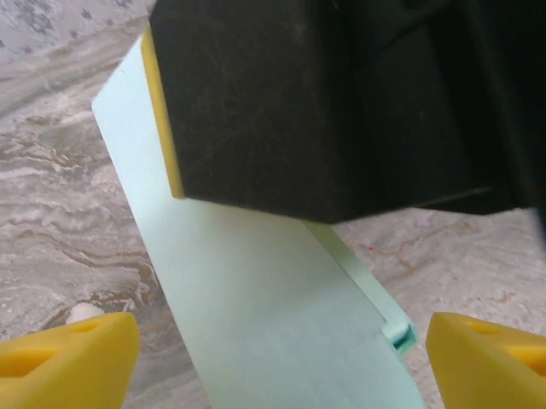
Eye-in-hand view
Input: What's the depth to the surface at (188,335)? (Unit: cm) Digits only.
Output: 8.0
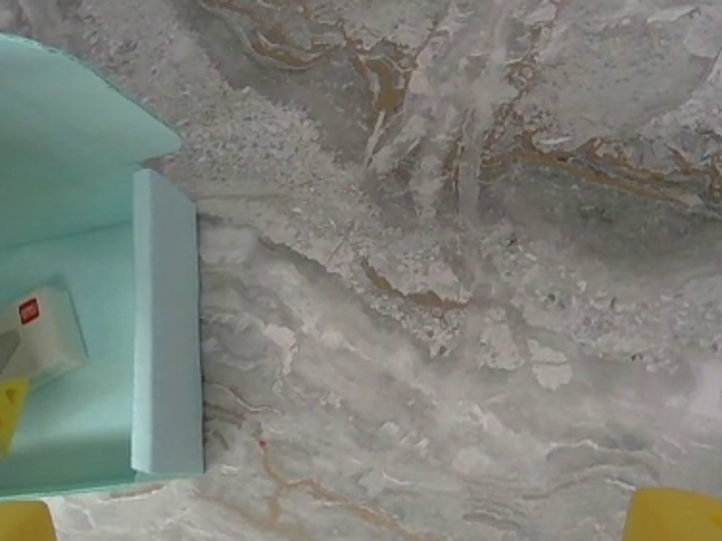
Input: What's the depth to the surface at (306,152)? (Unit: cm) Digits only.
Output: 28.3
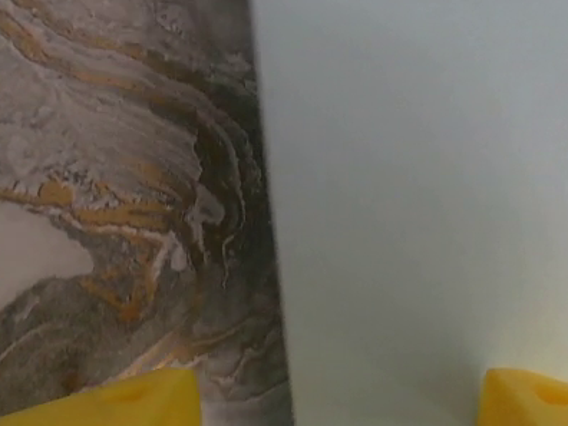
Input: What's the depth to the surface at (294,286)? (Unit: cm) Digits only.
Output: 9.8
